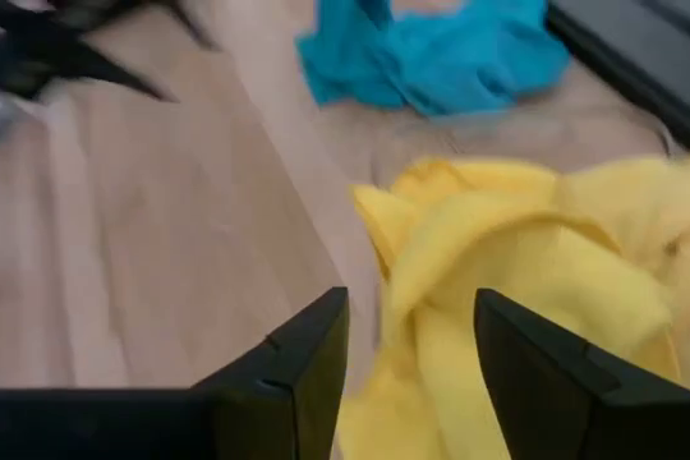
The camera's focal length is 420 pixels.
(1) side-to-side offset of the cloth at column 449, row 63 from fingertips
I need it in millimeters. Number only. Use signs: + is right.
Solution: 51
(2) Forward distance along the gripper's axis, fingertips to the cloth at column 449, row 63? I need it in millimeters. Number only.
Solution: 295
